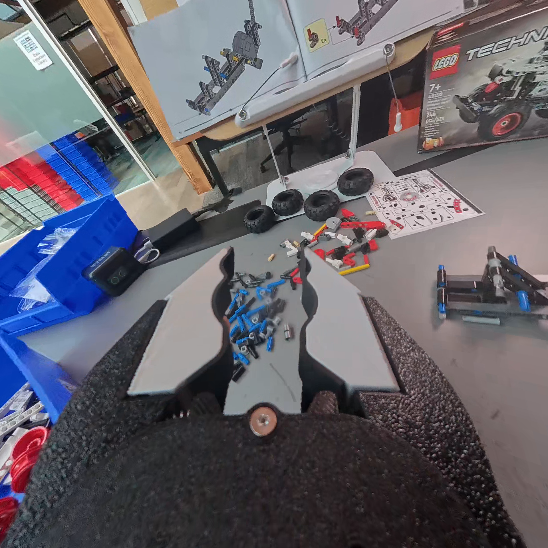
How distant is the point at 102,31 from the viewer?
1650mm

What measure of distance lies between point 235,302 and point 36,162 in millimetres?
5133

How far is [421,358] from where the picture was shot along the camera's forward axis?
0.232ft

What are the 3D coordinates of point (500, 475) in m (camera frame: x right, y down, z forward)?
(0.137, 0.122, 0.139)

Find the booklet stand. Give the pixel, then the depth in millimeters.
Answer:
(296, 94), 291 millimeters

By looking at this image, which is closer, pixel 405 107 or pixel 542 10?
pixel 542 10

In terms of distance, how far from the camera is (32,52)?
2.629m

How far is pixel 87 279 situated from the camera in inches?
15.48

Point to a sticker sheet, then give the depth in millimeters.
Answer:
(415,201), 325 millimeters

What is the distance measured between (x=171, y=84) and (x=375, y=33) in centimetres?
26.3

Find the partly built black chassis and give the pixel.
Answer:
(486, 290)

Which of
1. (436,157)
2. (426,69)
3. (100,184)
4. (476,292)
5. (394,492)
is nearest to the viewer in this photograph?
(394,492)

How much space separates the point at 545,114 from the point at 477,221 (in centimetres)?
19.7

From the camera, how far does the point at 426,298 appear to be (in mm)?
228

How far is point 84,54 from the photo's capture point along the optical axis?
4.153m

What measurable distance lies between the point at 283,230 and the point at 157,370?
0.339m

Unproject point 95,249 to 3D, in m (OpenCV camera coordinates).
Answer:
(-0.346, -0.048, 0.445)

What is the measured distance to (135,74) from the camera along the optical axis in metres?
1.816

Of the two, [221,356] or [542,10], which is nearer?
[221,356]

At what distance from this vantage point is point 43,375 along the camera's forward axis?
0.217 metres
